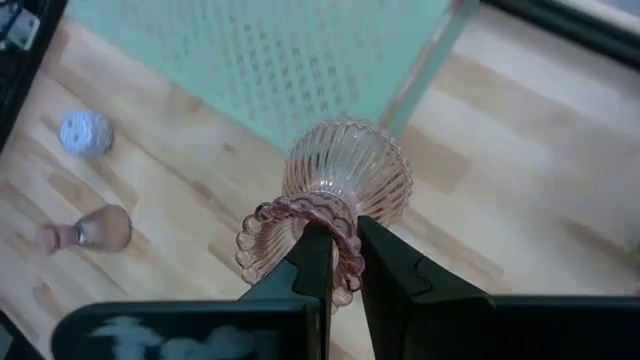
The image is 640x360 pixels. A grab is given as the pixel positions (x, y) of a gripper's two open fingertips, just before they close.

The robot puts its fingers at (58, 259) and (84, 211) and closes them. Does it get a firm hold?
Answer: Yes

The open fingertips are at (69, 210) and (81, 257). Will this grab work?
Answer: Yes

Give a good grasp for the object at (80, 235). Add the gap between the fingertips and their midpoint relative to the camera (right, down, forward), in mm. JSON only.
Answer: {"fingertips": [[68, 267], [76, 206]], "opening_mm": 79, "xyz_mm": [-311, 72, 405]}

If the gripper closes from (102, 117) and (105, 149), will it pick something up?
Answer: No

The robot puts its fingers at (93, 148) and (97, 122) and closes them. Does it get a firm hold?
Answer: No

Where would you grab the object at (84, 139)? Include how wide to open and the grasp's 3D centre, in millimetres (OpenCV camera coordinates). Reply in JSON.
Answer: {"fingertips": [[92, 163], [99, 106]], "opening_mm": 82, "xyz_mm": [-321, -64, 461]}

